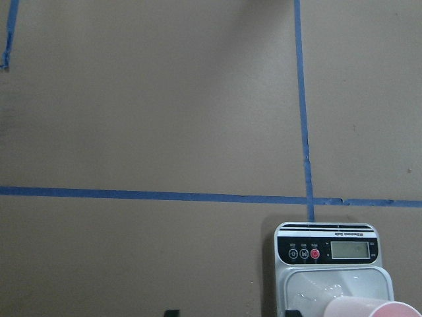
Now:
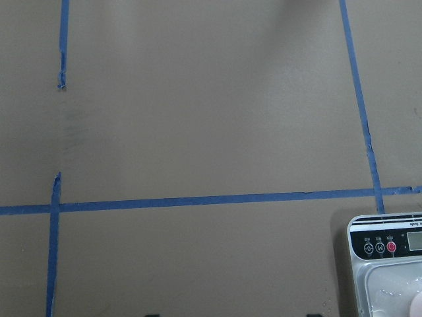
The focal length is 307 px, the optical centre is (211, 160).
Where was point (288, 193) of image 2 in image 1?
[224, 195]
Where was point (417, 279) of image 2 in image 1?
[334, 286]
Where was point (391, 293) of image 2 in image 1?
[308, 297]
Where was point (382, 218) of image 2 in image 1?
[308, 225]
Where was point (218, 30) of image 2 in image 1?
[173, 30]
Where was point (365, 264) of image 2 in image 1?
[288, 268]
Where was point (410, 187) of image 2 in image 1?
[341, 199]
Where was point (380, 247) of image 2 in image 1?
[304, 253]
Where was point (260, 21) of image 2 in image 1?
[216, 26]
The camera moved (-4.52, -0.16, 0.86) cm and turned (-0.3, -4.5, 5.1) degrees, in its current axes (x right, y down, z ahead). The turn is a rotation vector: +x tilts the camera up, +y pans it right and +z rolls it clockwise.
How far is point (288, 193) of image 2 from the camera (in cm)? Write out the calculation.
In image 1: (224, 195)
Lens distortion: small
With the camera's turn undone = (224, 195) rotated by (0.3, 4.5, -5.1) degrees = (251, 191)
Shift in x = 251 - 288 = -37 px
Pixels from centre = 251 - 211 = 40 px
Depth = (focal length * move right - pixels from centre * move ahead) / shift = (307 * (-4.52) - 40 * 0.86) / (-37) = (-1387.64 - 34.4) / (-37) = -1422.04 / (-37) = 38.4 cm
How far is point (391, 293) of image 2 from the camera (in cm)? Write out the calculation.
In image 1: (308, 297)
Lens distortion: small
With the camera's turn undone = (308, 297) rotated by (0.3, 4.5, -5.1) degrees = (347, 289)
Shift in x = 347 - 391 = -44 px
Pixels from centre = 347 - 211 = 136 px
Depth = (focal length * move right - pixels from centre * move ahead) / shift = (307 * (-4.52) - 136 * 0.86) / (-44) = (-1387.64 - 116.96) / (-44) = -1504.6 / (-44) = 34.2 cm
